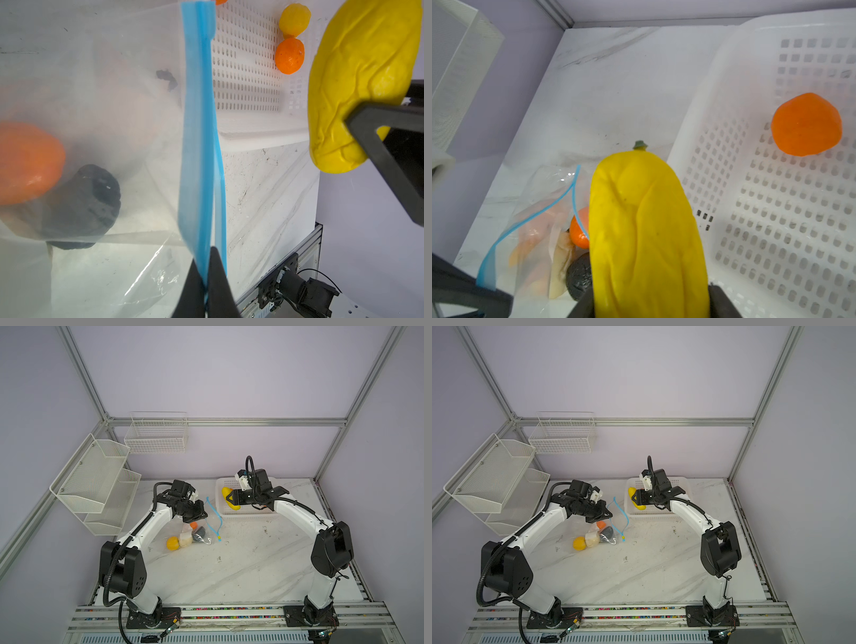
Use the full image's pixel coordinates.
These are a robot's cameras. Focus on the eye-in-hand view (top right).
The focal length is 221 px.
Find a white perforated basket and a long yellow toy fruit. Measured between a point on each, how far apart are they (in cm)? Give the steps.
White perforated basket: at (701, 117), depth: about 20.9 cm
Long yellow toy fruit: at (640, 240), depth: about 7.8 cm
Difference across the image: about 8.7 cm
Depth difference = 20.9 - 7.8 = 13.1 cm
Total distance = sqrt(difference across the image^2 + depth difference^2) = sqrt(8.7^2 + 13.1^2) = 15.7 cm
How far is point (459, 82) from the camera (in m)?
0.37
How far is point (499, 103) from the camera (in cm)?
55.1
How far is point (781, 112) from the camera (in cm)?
22.2
